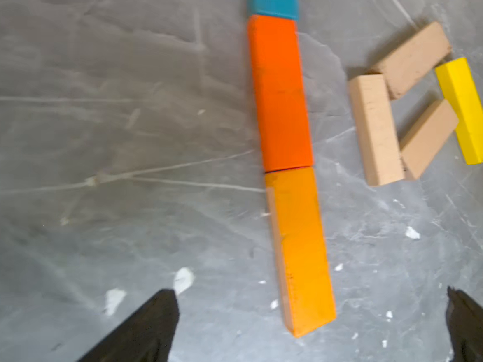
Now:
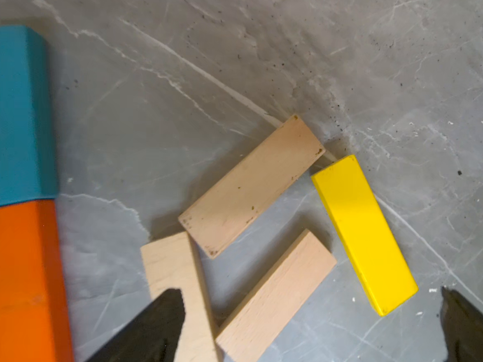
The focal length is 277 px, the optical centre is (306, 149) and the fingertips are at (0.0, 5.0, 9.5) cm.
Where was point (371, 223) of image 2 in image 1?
[475, 105]
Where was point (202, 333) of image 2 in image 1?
[394, 147]
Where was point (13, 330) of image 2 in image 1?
[285, 110]
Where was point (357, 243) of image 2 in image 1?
[468, 114]
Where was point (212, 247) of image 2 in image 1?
[398, 90]
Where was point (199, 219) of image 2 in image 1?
[391, 68]
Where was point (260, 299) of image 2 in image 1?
[420, 136]
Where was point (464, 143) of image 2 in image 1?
out of view
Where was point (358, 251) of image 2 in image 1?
[468, 120]
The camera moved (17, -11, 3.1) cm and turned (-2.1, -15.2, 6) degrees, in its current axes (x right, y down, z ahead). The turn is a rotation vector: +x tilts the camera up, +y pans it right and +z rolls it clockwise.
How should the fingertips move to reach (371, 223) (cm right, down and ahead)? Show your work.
In image 1: (475, 105)
Lens distortion: small
With the camera's turn undone = (475, 105) rotated by (2.1, 15.2, -6) degrees = (593, 56)
Shift in x = 593 − 371 = 222 px
Pixels from centre = 593 − 306 = 287 px
Depth = (focal length × move right − pixels from centre × move ahead) ÷ shift = (277 × 17 − 287 × 3.1) ÷ 222 = (4709 − 889.7) ÷ 222 = 3819.3 ÷ 222 = 17.2 cm
Right of the camera ≈ 4.0 cm
Down from the camera ≈ 4.3 cm
Offset = (right, down, depth) − fingertips = (4.0, 4.3, 17.2) − (0.0, 5.0, 9.5) = (4.0, -0.7, 7.7) cm
Between the fingers? no
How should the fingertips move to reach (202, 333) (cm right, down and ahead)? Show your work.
In image 1: (394, 147)
Lens distortion: small
With the camera's turn undone = (394, 147) rotated by (2.1, 15.2, -6) degrees = (483, 121)
Shift in x = 483 − 202 = 281 px
Pixels from centre = 483 − 306 = 177 px
Depth = (focal length × move right − pixels from centre × move ahead) ÷ shift = (277 × 17 − 177 × 3.1) ÷ 281 = (4709 − 548.7) ÷ 281 = 4160.3 ÷ 281 = 14.8 cm
Right of the camera ≈ -5.6 cm
Down from the camera ≈ 9.2 cm
Offset = (right, down, depth) − fingertips = (-5.6, 9.2, 14.8) − (0.0, 5.0, 9.5) = (-5.6, 4.2, 5.3) cm
Between the fingers? no
